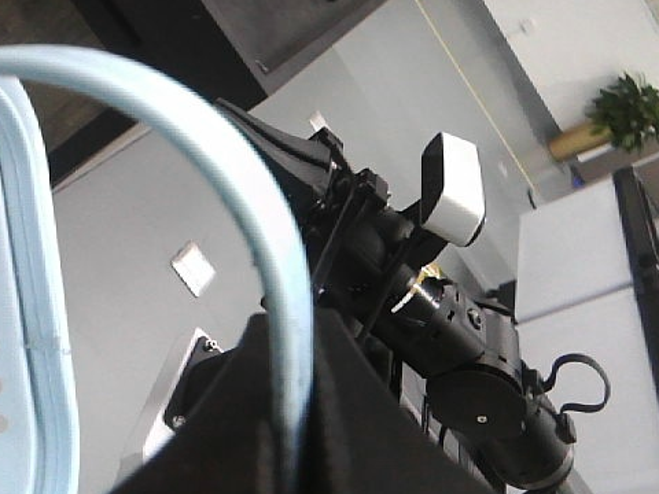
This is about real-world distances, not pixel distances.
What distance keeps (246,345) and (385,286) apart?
11.22 inches

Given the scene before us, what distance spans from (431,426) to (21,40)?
845mm

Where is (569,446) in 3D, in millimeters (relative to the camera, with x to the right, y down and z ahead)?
(155, 129, 468)

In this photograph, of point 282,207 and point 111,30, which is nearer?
point 282,207

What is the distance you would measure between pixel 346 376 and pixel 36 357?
0.714ft

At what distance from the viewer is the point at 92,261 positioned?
4.448 feet

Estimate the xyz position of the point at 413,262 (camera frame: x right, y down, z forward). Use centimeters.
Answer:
(4.7, 0.9, 38.9)

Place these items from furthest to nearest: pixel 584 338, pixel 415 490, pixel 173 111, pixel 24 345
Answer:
pixel 584 338 → pixel 24 345 → pixel 173 111 → pixel 415 490

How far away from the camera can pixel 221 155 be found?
0.089m

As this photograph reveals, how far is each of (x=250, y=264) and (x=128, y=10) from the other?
1112 millimetres

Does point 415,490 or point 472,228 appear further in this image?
point 472,228

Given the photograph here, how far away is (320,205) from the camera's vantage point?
38.2 cm

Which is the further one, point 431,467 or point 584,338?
point 584,338

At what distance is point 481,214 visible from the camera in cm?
36.1

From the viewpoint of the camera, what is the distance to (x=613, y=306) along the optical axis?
7.328 feet

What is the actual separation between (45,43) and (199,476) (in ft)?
3.420

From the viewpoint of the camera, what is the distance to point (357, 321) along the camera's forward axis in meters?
0.392

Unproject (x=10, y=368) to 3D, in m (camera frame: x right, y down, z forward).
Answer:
(-0.127, 0.048, 0.271)

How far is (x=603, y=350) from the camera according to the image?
2069 mm

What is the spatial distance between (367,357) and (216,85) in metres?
0.416

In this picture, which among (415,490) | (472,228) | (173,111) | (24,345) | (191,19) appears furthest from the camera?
(191,19)

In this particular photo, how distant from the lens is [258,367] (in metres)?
0.096

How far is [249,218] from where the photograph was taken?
3.50 inches
